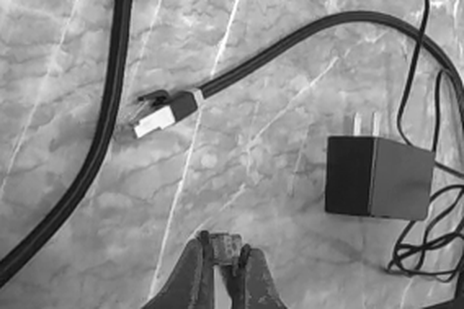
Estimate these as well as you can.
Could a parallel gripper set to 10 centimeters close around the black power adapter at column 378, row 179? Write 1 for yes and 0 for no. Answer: 1
